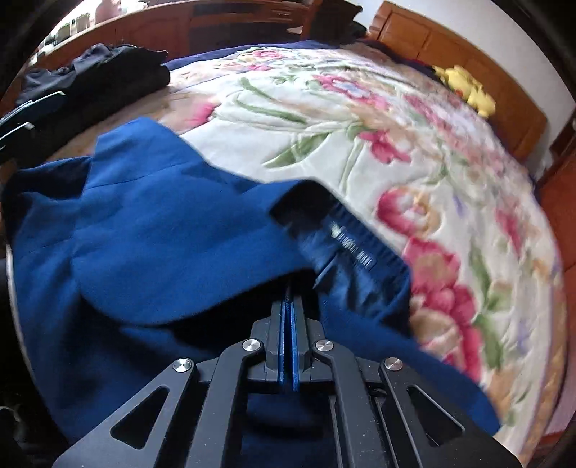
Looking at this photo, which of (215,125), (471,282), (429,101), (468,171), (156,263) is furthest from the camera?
(429,101)

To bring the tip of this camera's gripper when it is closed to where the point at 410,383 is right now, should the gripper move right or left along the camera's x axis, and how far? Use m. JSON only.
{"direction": "right", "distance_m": 0.040}

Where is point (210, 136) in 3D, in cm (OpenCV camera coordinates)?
(-13.1, -18.9, 33.4)

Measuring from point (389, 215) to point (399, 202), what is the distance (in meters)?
0.047

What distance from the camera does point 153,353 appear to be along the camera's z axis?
130mm

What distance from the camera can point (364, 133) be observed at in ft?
1.402

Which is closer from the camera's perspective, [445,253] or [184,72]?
[445,253]

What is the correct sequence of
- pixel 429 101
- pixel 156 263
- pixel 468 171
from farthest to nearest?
pixel 429 101 > pixel 468 171 > pixel 156 263

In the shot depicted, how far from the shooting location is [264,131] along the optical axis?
1.188ft

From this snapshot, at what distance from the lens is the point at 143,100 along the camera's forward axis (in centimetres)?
38.0

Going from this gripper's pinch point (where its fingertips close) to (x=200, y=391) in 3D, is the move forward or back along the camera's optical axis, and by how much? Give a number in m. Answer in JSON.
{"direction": "back", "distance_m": 0.066}

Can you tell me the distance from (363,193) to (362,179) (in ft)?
0.118

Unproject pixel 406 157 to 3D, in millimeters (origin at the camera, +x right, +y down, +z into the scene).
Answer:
(265, -195, 412)

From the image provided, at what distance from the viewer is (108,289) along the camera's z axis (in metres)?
0.123

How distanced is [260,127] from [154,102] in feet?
0.978

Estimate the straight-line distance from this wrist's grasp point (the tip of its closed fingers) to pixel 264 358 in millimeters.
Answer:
54

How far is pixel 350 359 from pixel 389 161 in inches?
16.65

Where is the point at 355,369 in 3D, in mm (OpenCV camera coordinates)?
(24, 42, 64)

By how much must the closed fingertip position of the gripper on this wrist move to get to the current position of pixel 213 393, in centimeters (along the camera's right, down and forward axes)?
(-2.4, 1.0, -7.3)

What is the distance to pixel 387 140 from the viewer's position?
1.431 feet

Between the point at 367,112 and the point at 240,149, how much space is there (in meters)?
0.407

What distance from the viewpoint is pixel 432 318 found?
0.234 m

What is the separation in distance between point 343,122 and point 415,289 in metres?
0.383

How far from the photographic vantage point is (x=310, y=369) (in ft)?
0.230

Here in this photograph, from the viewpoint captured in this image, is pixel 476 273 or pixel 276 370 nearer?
pixel 276 370

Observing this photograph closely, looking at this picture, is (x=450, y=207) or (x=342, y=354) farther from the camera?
(x=450, y=207)

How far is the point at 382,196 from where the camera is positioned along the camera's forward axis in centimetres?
32.7
